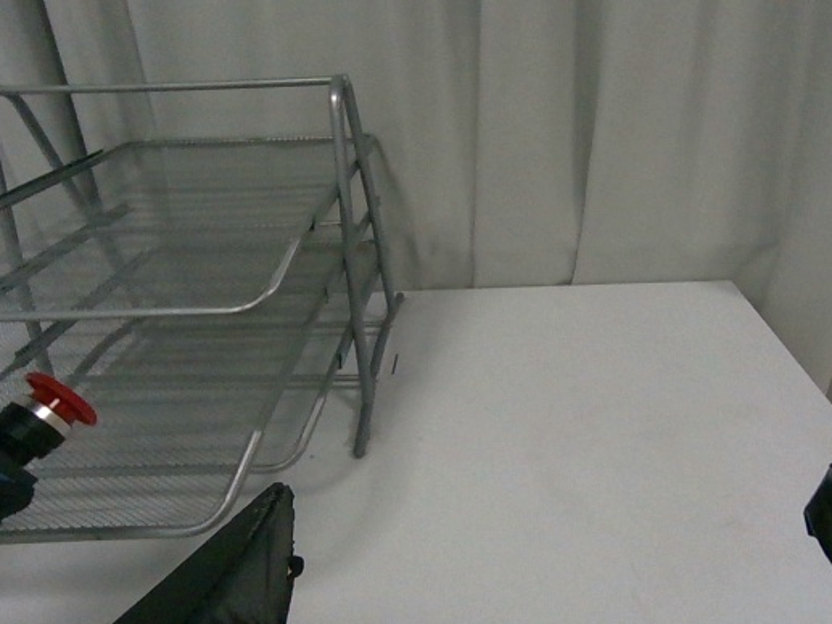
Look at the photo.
Robot, how far are your fingertips from the button at <55, 402>?

Measured at the fingertips, my distance to the button at <55, 402> is 284 mm.

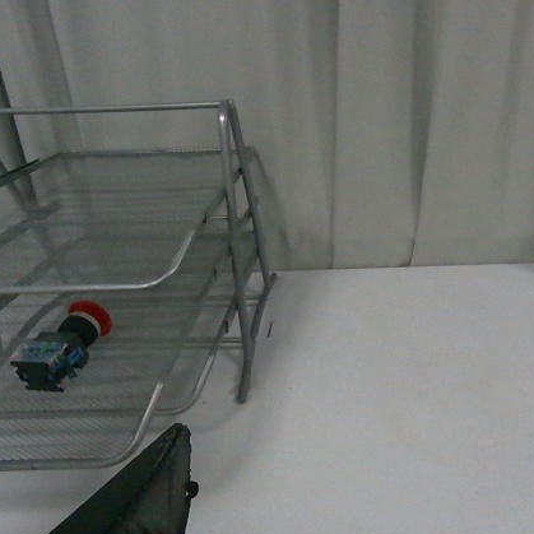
Robot, how far are your fingertips from the rack at <236, 228>?

Measured at the fingertips, my distance to the rack at <236, 228> is 425 mm.

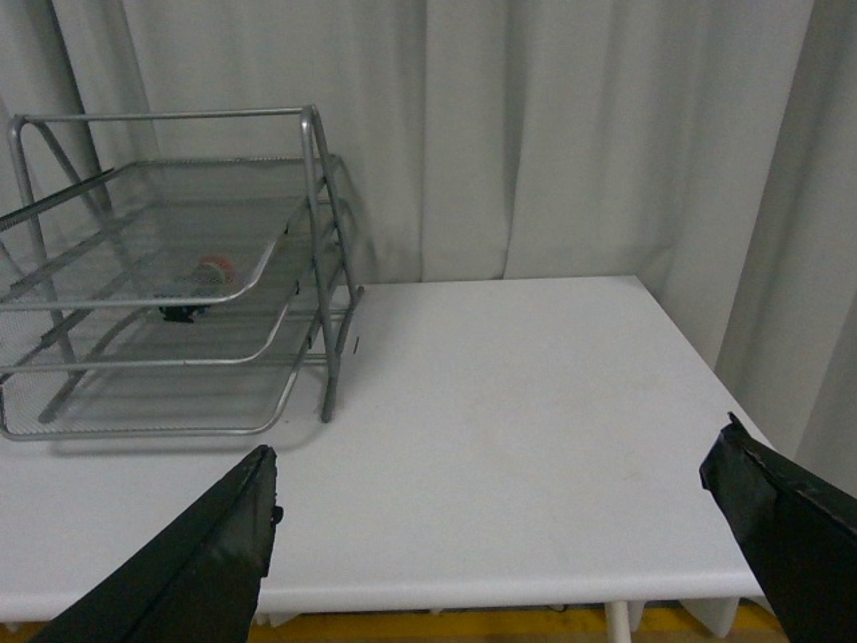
Robot, how far are your fingertips from the button at <210, 268>?

Measured at the fingertips, my distance to the button at <210, 268> is 411 mm.

